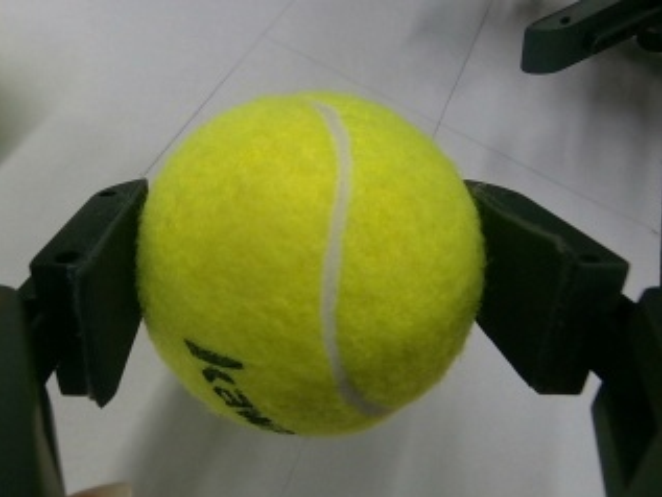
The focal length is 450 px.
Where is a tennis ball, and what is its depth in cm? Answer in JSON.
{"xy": [312, 239], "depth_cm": 5.8}
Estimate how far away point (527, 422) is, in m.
0.15
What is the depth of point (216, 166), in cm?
6.3
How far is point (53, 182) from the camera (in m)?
0.16
